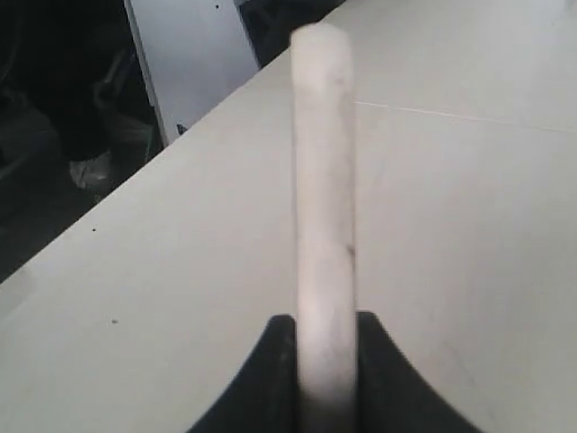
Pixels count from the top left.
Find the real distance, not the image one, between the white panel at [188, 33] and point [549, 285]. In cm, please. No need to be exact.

101 cm

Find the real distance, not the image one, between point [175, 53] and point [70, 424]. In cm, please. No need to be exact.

104 cm

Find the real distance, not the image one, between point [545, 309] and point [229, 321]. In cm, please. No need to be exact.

19 cm

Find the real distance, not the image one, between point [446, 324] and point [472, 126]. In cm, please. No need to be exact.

25 cm

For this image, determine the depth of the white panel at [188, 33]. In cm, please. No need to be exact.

118 cm

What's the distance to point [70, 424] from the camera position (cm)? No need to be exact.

30 cm

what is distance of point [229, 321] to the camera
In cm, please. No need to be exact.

34 cm

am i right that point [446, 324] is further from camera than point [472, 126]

No

